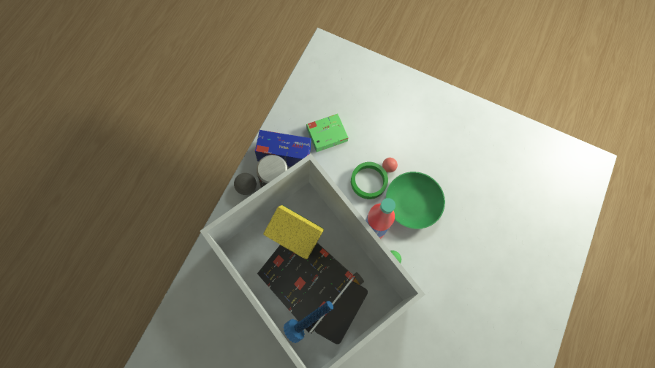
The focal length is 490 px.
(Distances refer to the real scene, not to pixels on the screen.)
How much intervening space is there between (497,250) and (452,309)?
19.5cm

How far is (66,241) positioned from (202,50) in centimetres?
93.3

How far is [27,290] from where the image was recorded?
1.753 m

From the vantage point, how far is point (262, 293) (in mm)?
1185

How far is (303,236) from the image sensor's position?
3.574 ft

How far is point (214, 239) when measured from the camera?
1137 mm

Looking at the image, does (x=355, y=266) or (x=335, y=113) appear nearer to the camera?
(x=355, y=266)

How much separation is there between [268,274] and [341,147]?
0.391 meters

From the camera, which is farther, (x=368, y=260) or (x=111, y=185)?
(x=111, y=185)

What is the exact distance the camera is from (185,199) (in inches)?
74.11

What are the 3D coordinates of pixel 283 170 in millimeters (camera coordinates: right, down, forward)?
(-106, -32, 1171)

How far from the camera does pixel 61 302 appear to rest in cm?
174.6

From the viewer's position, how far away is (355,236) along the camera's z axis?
3.970ft

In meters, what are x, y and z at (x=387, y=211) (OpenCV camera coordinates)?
(0.125, 0.057, 1.025)

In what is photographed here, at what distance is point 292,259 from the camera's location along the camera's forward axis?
3.775 ft

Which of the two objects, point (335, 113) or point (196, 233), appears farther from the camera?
point (196, 233)

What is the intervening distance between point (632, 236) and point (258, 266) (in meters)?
1.537
